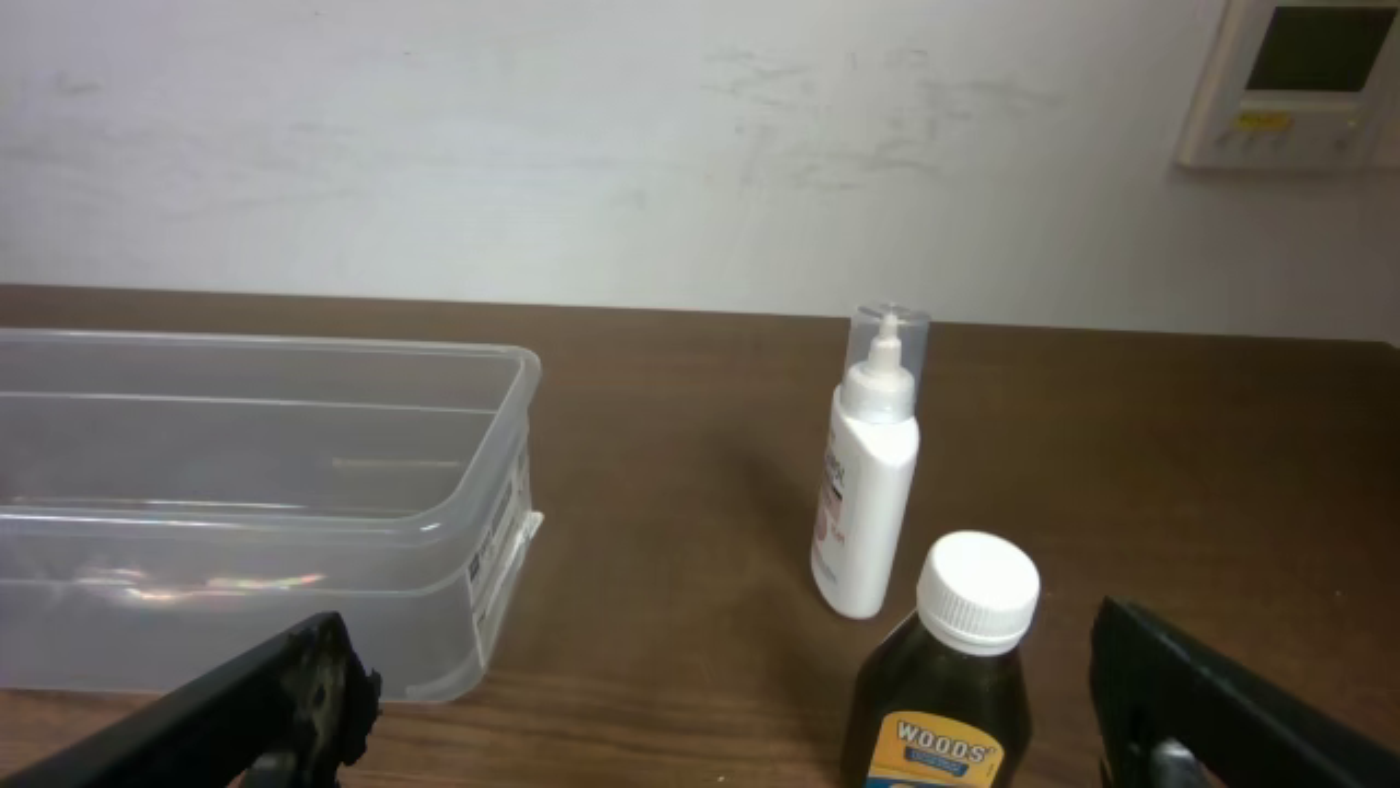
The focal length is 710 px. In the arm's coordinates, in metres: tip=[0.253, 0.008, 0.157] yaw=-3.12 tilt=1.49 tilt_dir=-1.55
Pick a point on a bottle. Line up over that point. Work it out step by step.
Bottle: pixel (871, 441)
Going straight down, the gripper lands: below the image
Error right in the image ~ 0.071 m
Error up in the image ~ 0.170 m
Image right, in the arm's axes = (cos(yaw), sin(yaw)) = (cos(-3.12), sin(-3.12)) = (-1.000, -0.022)
Image up, in the arm's axes = (-sin(yaw), cos(yaw)) = (0.022, -1.000)
Move = error right * image right + error up * image up = 0.071 * (-1.000, -0.022) + 0.170 * (0.022, -1.000) = (-0.067, -0.172) m
Target = tip + move = (0.253, 0.008) + (-0.067, -0.172) = (0.186, -0.164) m
Length of the move = sqrt((-0.067)**2 + (-0.172)**2) = 0.185 m
Already lined up (within 0.02 m)? 0.185 >= 0.02, so no
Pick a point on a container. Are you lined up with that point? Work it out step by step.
Container: pixel (259, 480)
Going straight down, the gripper lands: below the image
Error right in the image ~ -0.226 m
Error up in the image ~ 0.233 m
Image right, in the arm's axes = (cos(yaw), sin(yaw)) = (cos(-3.12), sin(-3.12)) = (-1.000, -0.022)
Image up, in the arm's axes = (-sin(yaw), cos(yaw)) = (0.022, -1.000)
Move = error right * image right + error up * image up = -0.226 * (-1.000, -0.022) + 0.233 * (0.022, -1.000) = (0.231, -0.228) m
Target = tip + move = (0.253, 0.008) + (0.231, -0.228) = (0.484, -0.220) m
Length of the move = sqrt(0.231**2 + (-0.228)**2) = 0.325 m
Lined up (within 0.02 m)? 0.325 >= 0.02, so no
